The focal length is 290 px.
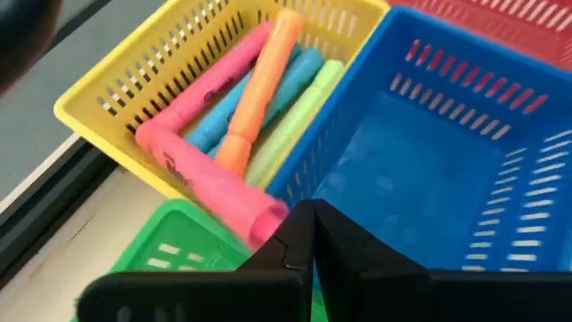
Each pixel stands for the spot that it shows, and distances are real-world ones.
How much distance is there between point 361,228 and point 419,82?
137 mm

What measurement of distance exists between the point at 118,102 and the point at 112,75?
19mm

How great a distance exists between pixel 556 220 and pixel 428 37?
0.11 metres

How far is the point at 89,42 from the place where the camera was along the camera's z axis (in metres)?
1.35

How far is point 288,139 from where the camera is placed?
163mm

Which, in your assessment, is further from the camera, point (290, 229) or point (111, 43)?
point (111, 43)

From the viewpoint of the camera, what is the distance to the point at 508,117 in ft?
0.54

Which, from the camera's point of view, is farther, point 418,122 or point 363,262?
point 418,122

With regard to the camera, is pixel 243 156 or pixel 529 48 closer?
pixel 243 156

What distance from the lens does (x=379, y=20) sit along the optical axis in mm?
165

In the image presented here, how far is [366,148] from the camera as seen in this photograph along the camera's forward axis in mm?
185

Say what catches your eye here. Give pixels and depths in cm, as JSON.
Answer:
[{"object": "pink marker", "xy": [210, 179], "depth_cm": 12.0}, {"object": "yellow basket", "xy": [117, 89], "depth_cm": 15.6}]

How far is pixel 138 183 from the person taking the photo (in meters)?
0.18

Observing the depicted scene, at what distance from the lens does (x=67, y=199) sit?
17.0 cm

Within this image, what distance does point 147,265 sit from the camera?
115mm

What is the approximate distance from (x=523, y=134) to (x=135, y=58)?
224 mm

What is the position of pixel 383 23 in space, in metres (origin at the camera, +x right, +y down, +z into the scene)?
(0.050, -0.073, 0.150)

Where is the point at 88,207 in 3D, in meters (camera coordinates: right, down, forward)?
(-0.123, 0.027, 0.177)
